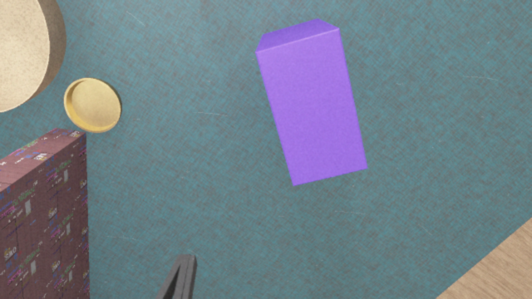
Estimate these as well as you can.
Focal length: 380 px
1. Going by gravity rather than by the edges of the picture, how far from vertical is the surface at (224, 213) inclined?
90 degrees.
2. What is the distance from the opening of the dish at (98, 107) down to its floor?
0.9 cm.
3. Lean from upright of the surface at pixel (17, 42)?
90 degrees.
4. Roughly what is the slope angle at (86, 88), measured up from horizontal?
0 degrees.
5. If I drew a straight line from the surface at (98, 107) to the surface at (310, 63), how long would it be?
24.9 cm.
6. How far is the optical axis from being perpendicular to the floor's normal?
69 degrees.
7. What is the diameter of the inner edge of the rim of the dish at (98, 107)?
5.2 cm.
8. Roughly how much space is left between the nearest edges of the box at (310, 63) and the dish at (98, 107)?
15.3 cm.
